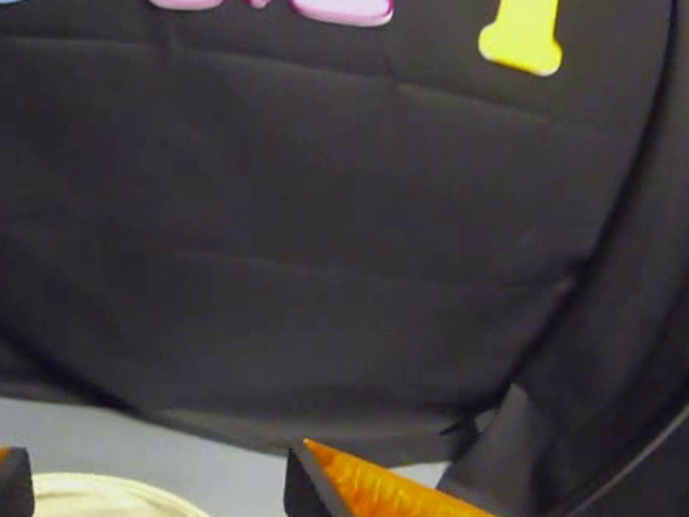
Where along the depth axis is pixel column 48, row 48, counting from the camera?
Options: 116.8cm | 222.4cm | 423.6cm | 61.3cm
61.3cm
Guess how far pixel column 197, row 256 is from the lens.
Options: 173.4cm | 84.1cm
84.1cm
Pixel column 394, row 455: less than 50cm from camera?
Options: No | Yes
No
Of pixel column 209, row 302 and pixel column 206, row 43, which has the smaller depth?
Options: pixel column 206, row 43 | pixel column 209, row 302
pixel column 206, row 43
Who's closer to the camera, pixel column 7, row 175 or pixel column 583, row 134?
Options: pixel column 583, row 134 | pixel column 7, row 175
pixel column 7, row 175
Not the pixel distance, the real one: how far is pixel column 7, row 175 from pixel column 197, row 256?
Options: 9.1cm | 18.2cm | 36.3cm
36.3cm
